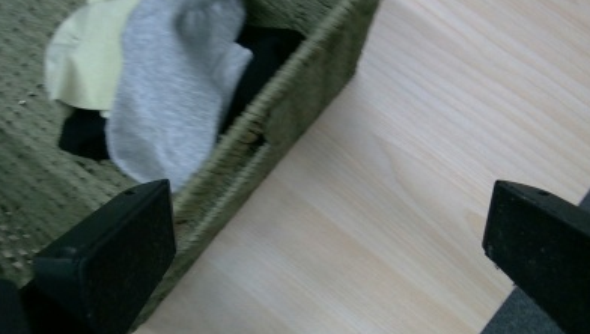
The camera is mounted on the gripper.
Prompt: Work out how far the cream sock at x=88, y=59 is from the camera's viewpoint. I need it in cm.
Response: Roughly 22.5cm from the viewpoint.

Prompt: Need to know the nearer one: pixel x=218, y=236 or the grey sock at x=173, y=81.
Response: The grey sock at x=173, y=81 is nearer the lens.

Prompt: Depth estimate for pixel x=548, y=18, please. I need it in cm.
Response: Pixel x=548, y=18 sits about 23.9cm away.

Prompt: Would pixel x=328, y=247 be more than 30cm from the camera in this shot? Write 1 for yes and 0 for no.
Response: 0

Prompt: I need to know if pixel x=530, y=18 is closer than 10cm to the camera. Write 1 for yes and 0 for no.
Response: 0

Prompt: How far into the scene is pixel x=396, y=205, counting from the camera (cm)?
Response: Its depth is about 24.0cm.

